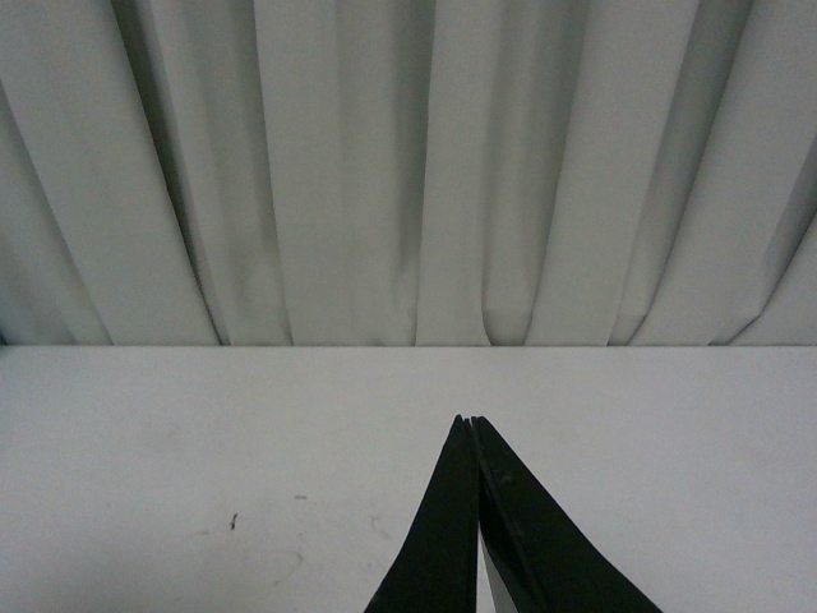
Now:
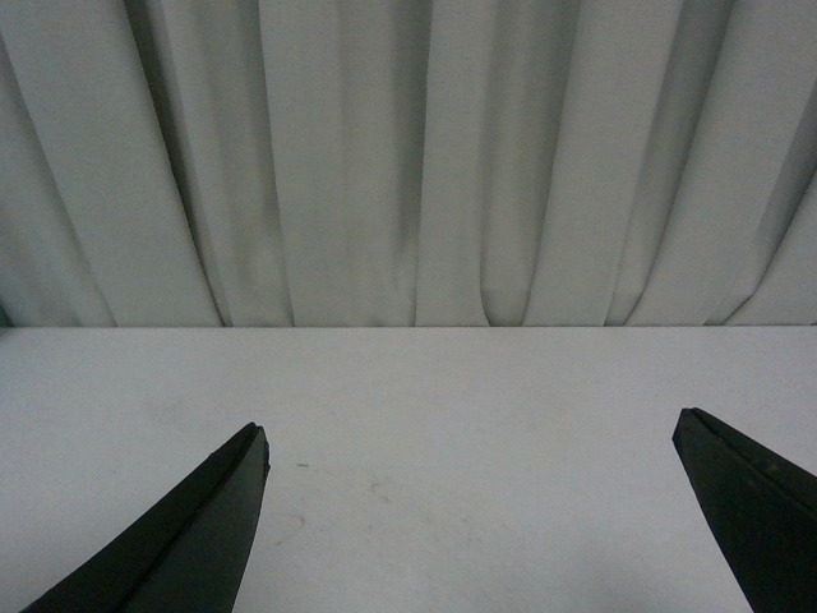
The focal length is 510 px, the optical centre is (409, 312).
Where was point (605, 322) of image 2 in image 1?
[609, 342]
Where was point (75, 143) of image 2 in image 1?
[67, 164]
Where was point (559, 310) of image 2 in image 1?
[562, 330]
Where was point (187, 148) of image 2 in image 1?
[181, 168]
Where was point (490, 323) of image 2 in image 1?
[492, 343]
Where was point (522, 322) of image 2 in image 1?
[524, 342]
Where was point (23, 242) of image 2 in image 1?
[15, 261]
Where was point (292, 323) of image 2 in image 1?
[291, 343]
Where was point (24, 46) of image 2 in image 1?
[13, 67]
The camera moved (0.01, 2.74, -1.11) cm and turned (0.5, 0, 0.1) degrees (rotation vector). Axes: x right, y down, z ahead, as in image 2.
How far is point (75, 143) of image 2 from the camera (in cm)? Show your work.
In image 1: (67, 164)
Lens distortion: small
Corrected for the turn = (67, 164) rotated by (-0.5, 0, -0.1) degrees = (68, 169)
Shift in y = 169 - 143 = 26 px
Pixels from centre = 169 - 312 = -143 px
Depth = (focal length × move down - pixels from centre × move ahead) / shift = (510 × 2.74 - (-143) × (-1.11)) / 26 = (1397.4 - 158.73) / 26 = 1238.67 / 26 = 47.6 cm
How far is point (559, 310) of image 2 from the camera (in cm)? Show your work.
In image 1: (562, 330)
Lens distortion: small
Corrected for the turn = (562, 330) rotated by (-0.5, 0, -0.1) degrees = (562, 334)
Shift in y = 334 - 310 = 24 px
Pixels from centre = 334 - 312 = 22 px
Depth = (focal length × move down - pixels from centre × move ahead) / shift = (510 × 2.74 - 22 × (-1.11)) / 24 = (1397.4 - (-24.42)) / 24 = 1421.82 / 24 = 59.2 cm
